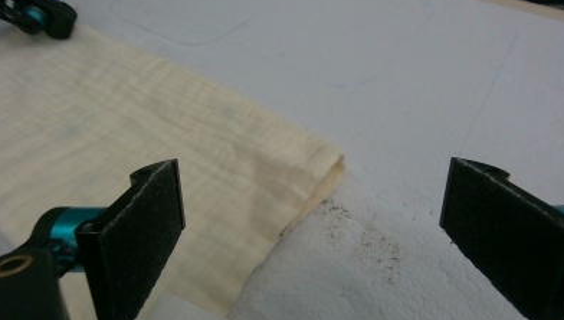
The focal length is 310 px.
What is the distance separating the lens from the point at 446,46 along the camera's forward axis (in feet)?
0.849

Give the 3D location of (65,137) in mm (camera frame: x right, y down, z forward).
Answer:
(-139, -14, 199)

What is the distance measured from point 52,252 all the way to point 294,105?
0.170 m

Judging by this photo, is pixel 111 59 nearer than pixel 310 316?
No

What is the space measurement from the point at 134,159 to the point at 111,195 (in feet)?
0.086

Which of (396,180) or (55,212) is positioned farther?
(396,180)

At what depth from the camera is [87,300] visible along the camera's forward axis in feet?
0.415

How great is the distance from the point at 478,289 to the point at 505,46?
21.5 cm

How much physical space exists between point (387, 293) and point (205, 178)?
0.110 metres

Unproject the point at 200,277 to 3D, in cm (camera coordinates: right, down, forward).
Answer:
(-3.7, 5.3, 14.1)

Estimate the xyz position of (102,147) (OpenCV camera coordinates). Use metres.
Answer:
(-0.112, -0.008, 0.193)

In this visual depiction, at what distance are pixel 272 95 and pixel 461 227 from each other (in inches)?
6.23

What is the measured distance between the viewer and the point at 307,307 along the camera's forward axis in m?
0.133

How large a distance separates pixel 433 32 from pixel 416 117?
11.5 cm

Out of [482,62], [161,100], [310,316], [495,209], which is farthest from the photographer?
[482,62]

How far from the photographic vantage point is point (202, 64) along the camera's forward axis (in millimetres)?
248

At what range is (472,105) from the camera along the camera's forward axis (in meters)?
0.212

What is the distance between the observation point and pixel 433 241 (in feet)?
0.497

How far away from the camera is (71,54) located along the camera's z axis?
261 millimetres

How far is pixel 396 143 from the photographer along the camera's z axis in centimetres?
19.2

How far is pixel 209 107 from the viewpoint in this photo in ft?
0.706

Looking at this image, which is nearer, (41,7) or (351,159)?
(351,159)

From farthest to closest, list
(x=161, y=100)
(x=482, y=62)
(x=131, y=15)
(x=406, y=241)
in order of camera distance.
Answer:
(x=131, y=15) > (x=482, y=62) > (x=161, y=100) > (x=406, y=241)
